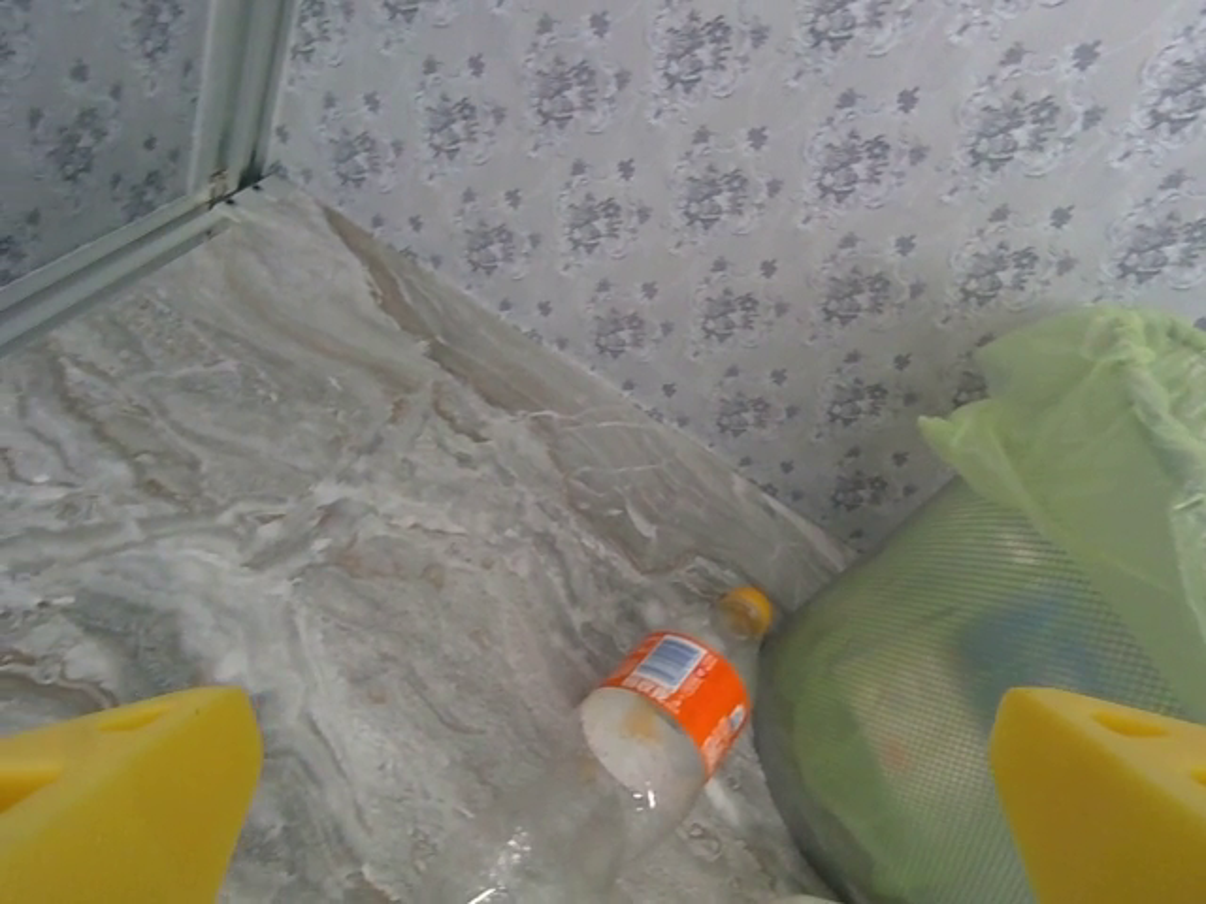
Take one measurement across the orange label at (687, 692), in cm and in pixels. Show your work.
Actual size ≈ 6.4 cm
Opposite edges: (637, 649), (737, 735)
Size in pixels = √((737 − 637)² + (735 − 649)²) = 132 px
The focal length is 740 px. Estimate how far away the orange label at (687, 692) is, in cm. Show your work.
Depth = focal length × actual size / size in pixels = 740 × 6.4 / 132 = 35.9 cm
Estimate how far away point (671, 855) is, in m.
0.375
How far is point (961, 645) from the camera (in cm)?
33.7
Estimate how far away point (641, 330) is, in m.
0.560
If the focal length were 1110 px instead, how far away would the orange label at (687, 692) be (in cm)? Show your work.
Depth = focal length × actual size / size in pixels = 1110 × 6.4 / 132 = 53.8 cm
